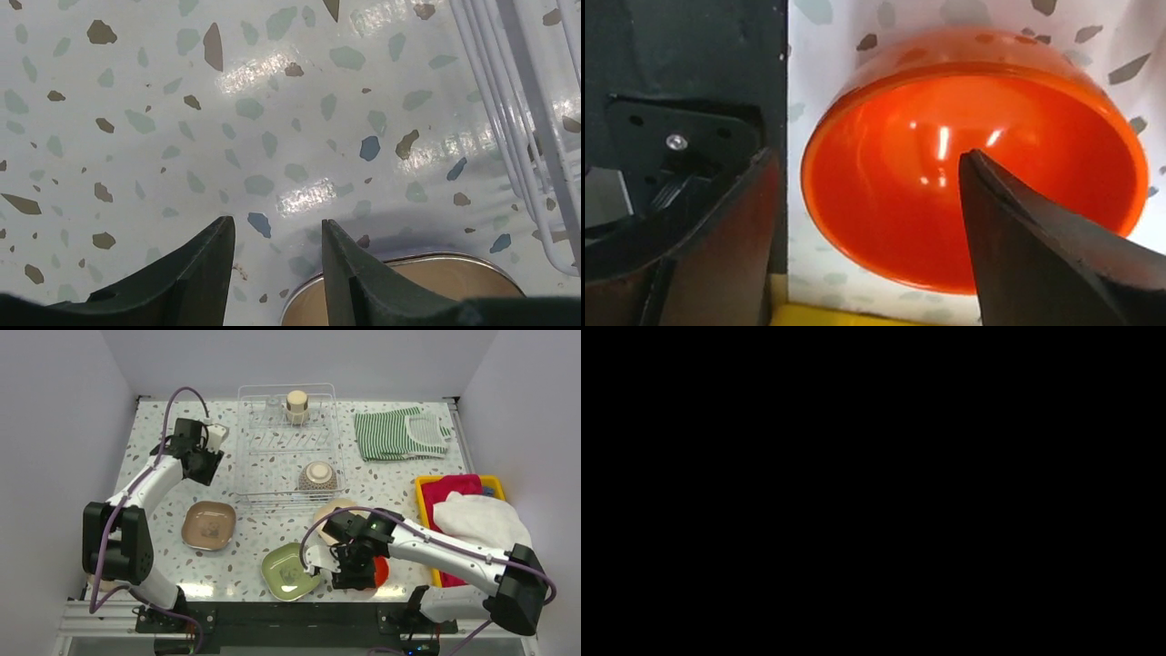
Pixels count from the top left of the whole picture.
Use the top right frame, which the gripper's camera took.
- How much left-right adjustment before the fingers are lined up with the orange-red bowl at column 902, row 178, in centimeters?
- I'd say 1.4 cm to the right.
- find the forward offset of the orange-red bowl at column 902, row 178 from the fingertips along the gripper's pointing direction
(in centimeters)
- About 3.5 cm, forward only.
